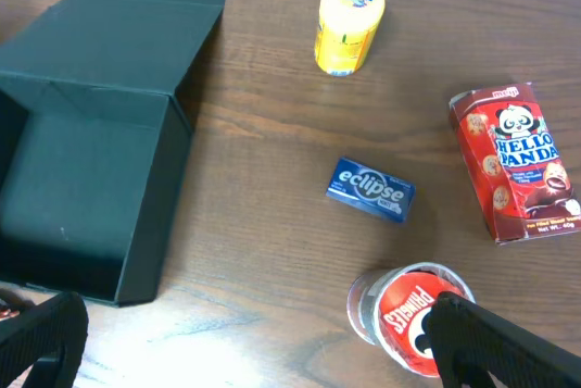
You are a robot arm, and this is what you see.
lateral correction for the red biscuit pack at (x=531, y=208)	right
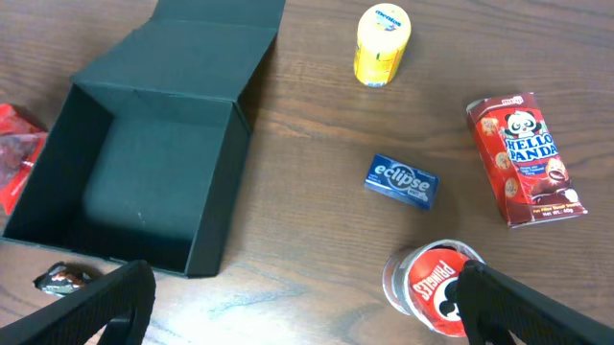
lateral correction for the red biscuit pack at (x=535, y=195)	right
